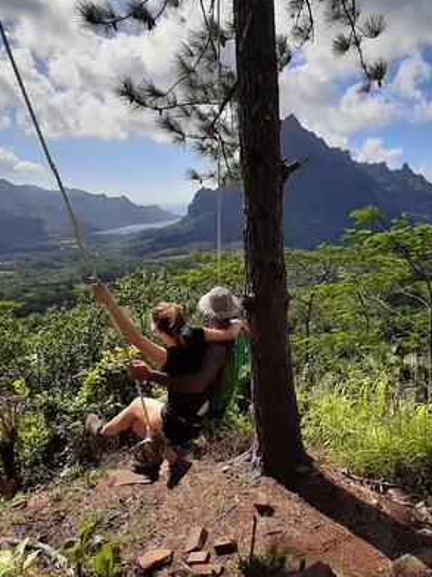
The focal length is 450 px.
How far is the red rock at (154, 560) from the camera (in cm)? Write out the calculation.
Endpoints: (137, 563), (171, 551)
True size ≈ 17.7 cm
Size in pixels = √((171 - 137)² + (563 - 551)²) = 36 px
Distance = focal length × true size / size in pixels = 450 × 17.7 / 36 = 221.2 cm
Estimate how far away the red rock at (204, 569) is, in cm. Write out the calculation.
Endpoints: (189, 569), (222, 569)
True size ≈ 15.6 cm
Size in pixels = 222 - 189 = 33 px
Distance = focal length × true size / size in pixels = 450 × 15.6 / 33 = 212.7 cm
